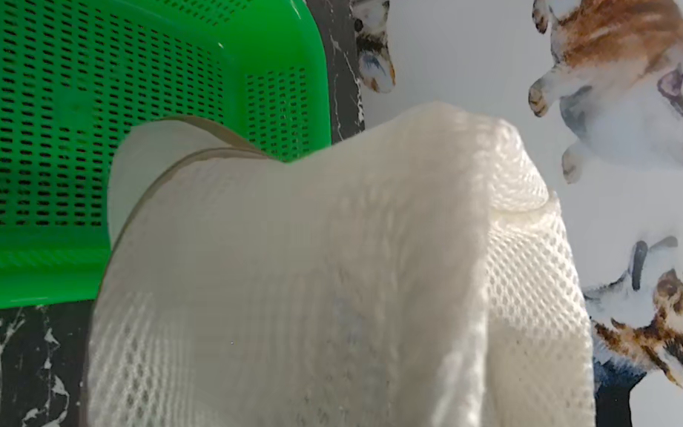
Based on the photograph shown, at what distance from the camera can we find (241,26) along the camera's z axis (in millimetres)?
533

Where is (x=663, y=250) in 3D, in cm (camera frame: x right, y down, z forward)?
(40.1, 4.7, 55.3)

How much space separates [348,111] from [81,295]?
1.522ft

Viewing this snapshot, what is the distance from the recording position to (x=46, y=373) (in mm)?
420

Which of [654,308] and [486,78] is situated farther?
[486,78]

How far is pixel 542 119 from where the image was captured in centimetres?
64.3

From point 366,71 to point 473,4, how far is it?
207 millimetres

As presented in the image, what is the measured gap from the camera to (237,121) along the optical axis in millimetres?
563

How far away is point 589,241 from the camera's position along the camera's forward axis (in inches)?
24.06

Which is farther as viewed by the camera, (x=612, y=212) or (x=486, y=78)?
(x=486, y=78)

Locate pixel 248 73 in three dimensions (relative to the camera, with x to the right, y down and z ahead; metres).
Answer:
(-0.092, -0.141, 0.561)

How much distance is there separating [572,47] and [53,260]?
0.589 meters

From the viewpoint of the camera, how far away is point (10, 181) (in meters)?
0.409

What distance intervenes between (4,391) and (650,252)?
0.626 m

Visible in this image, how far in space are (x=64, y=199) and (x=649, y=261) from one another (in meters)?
0.603

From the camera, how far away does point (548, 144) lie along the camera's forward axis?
2.098ft

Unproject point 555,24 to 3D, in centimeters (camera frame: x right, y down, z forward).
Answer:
(29.2, -24.3, 62.4)

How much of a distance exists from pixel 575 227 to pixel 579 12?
0.275m

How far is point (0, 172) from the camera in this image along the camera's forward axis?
1.341ft

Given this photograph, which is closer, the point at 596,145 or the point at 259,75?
the point at 259,75

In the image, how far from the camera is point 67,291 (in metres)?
0.339
